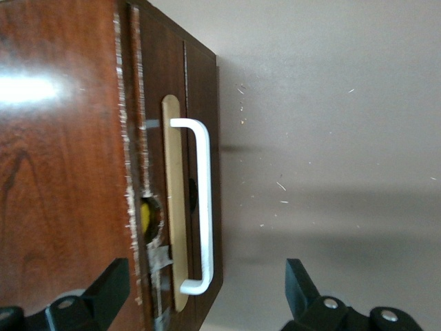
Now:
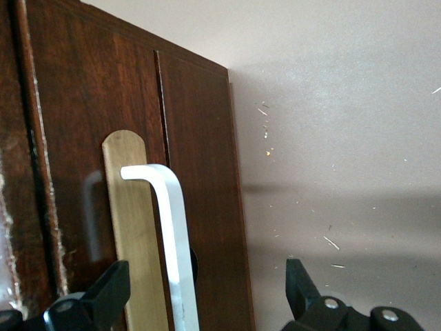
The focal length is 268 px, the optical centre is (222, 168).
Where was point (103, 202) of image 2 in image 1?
[162, 139]
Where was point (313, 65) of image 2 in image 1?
[279, 63]
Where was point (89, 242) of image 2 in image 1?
[157, 162]
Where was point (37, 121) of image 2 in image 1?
[137, 83]
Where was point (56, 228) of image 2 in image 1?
[144, 150]
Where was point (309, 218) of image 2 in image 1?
[268, 170]
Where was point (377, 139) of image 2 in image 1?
[315, 118]
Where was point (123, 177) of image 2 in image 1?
[171, 125]
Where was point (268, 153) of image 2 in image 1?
[242, 122]
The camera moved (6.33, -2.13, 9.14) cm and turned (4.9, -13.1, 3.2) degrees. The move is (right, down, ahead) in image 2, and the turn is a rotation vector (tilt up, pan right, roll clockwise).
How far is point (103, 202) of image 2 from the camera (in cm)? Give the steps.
Same point in image 1: (162, 139)
Lens distortion: small
Corrected for the turn = (162, 139) rotated by (-4.9, 13.1, -3.2) degrees = (224, 164)
Shift in x = 224 - 103 = 121 px
Pixels from centre = 224 - 222 = 2 px
Depth = (focal length * move right - pixels from centre * move ahead) / shift = (268 * 6.33 - 2 * 9.14) / 121 = (1696.44 - 18.28) / 121 = 1678.16 / 121 = 13.9 cm
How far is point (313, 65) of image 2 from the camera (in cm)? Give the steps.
Same point in image 1: (279, 63)
Lens distortion: small
Corrected for the turn = (279, 63) rotated by (-4.9, 13.1, -3.2) degrees = (339, 77)
Shift in x = 339 - 313 = 26 px
Pixels from centre = 339 - 222 = 117 px
Depth = (focal length * move right - pixels from centre * move ahead) / shift = (268 * 6.33 - 117 * 9.14) / 26 = (1696.44 - 1069.38) / 26 = 627.06 / 26 = 24.1 cm
